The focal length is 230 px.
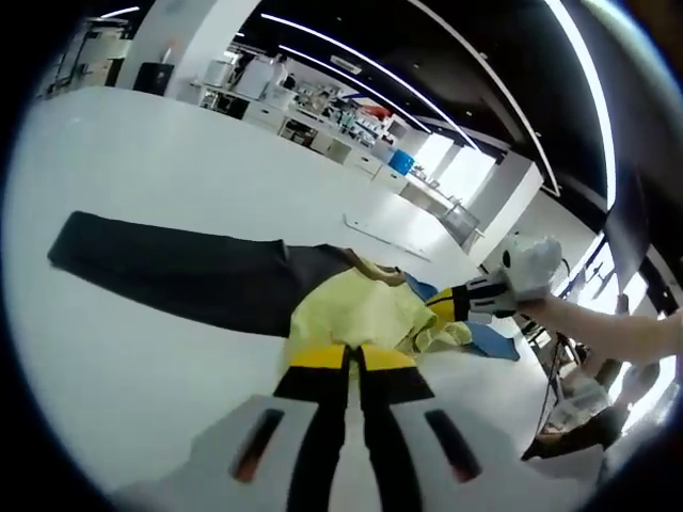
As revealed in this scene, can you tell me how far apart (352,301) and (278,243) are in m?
0.132

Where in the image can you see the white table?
[160, 171]

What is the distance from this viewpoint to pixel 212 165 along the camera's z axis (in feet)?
1.290

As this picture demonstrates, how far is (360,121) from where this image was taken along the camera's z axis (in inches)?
209.85

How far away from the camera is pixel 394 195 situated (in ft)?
3.520

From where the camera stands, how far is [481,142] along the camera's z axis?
4.578 metres

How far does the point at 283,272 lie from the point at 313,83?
6.372 meters

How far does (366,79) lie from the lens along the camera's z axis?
480.5 cm

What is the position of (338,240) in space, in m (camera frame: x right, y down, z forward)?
(-0.023, -0.019, 0.432)

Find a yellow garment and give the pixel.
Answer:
(358,309)

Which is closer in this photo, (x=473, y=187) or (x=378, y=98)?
(x=473, y=187)

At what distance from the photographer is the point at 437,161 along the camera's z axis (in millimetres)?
5803

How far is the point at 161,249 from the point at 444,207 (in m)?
3.439

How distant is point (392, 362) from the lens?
88mm

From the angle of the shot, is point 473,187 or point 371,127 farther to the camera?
point 371,127

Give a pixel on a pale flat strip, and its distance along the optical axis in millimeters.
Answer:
(384, 237), 568 millimeters

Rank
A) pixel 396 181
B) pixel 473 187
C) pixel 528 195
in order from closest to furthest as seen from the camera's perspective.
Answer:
1. pixel 396 181
2. pixel 528 195
3. pixel 473 187

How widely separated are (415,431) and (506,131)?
16.016ft

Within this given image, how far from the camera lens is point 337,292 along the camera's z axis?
306mm

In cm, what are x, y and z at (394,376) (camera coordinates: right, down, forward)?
(1.7, 4.9, 7.6)
